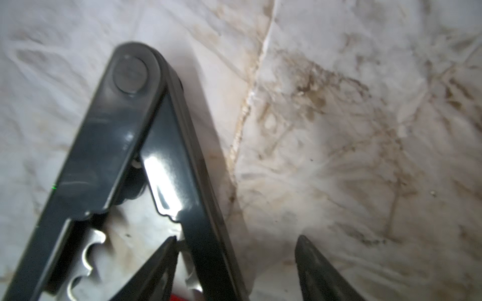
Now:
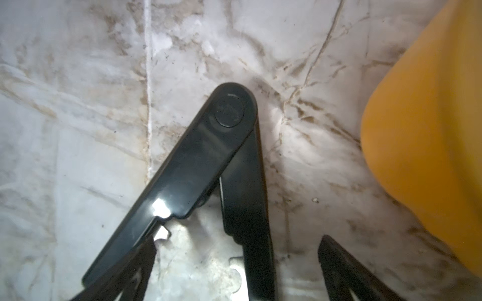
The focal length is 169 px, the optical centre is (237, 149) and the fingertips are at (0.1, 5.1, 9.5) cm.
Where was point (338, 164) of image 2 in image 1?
[470, 164]
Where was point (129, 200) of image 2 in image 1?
[217, 122]
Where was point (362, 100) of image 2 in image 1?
out of view
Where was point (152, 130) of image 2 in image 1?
[267, 49]
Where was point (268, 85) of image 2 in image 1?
[422, 49]
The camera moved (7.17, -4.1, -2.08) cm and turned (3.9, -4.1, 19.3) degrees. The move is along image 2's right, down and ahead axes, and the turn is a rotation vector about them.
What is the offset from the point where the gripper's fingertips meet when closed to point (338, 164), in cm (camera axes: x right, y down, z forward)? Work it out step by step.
Same point in image 1: (470, 164)
Lens distortion: small
With the camera's turn undone = (470, 164) rotated by (-3.9, 4.1, -19.3) degrees = (499, 89)
Disparity in x = 499 - 338 = 161 px
Pixels from centre = 499 - 237 = 262 px
Depth = (focal length × move right - pixels from centre × move ahead) / disparity = (169 × 7.17 - 262 × (-2.08)) / 161 = (1211.73 - (-544.96)) / 161 = 1756.69 / 161 = 10.9 cm
Right of the camera = (x - centre x) × depth / focal length = (338 - 237) × 10.9 / 169 = 6.5 cm
Down from the camera = (y - centre y) × depth / focal length = (164 - 149) × 10.9 / 169 = 1.0 cm
From the fingertips = (right, down, depth) - fingertips = (6.5, 1.0, 10.9) - (0.1, 5.1, 9.5) = (6.4, -4.1, 1.4) cm
Between the fingers? no
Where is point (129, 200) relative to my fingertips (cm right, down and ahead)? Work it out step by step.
Same point in image 1: (217, 122)
Lens distortion: small
With the camera's turn undone = (217, 122) rotated by (-3.9, 4.1, -19.3) degrees = (223, 140)
Disparity in x = 223 - 129 = 94 px
Pixels from centre = 223 - 237 = -14 px
Depth = (focal length × move right - pixels from centre × move ahead) / disparity = (169 × 7.17 - (-14) × (-2.08)) / 94 = (1211.73 - 29.12) / 94 = 1182.61 / 94 = 12.6 cm
Right of the camera ≈ -8.0 cm
Down from the camera ≈ 3.6 cm
From the fingertips = (right, down, depth) - fingertips = (-8.0, 3.6, 12.6) - (0.1, 5.1, 9.5) = (-8.1, -1.5, 3.1) cm
Between the fingers? no
